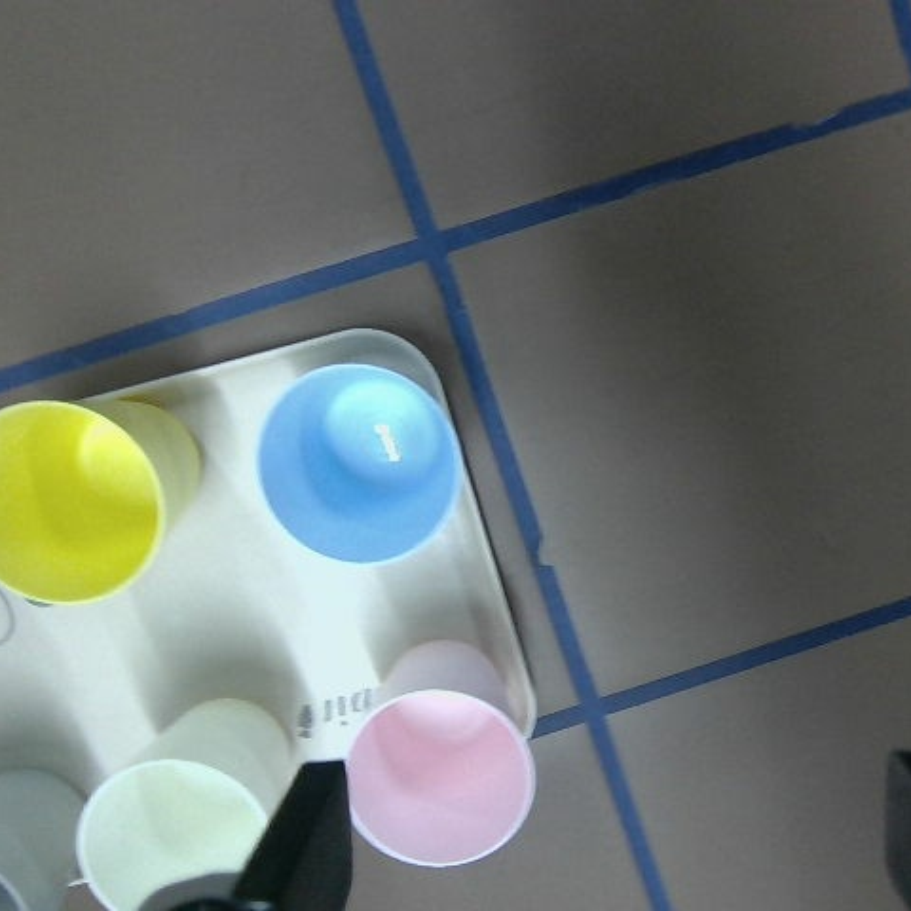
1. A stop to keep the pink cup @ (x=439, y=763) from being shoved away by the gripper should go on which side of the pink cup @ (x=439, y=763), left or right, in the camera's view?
Left.
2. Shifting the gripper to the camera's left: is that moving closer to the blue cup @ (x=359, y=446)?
Yes.
